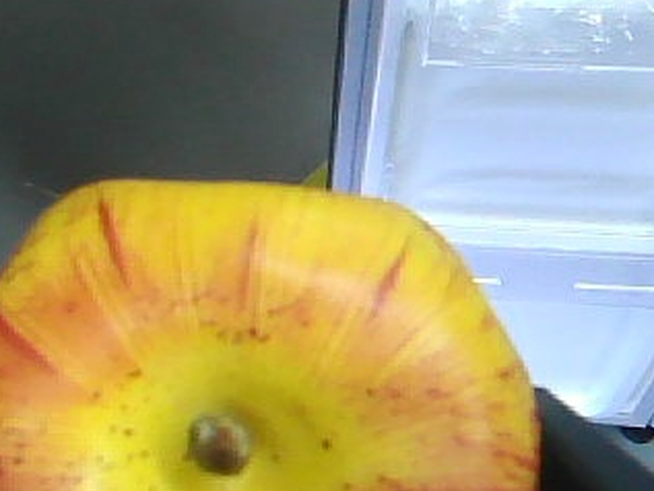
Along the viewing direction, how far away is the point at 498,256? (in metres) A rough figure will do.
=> It's 0.89 m away.
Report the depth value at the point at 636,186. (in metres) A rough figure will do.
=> The camera is 0.88 m from the point at 636,186.
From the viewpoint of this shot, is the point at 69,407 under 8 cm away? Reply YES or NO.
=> NO
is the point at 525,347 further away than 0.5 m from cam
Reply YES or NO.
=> YES
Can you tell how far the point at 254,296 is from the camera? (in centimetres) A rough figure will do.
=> Maybe 11 cm.
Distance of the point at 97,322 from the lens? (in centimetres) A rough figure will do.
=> 10 cm, roughly.
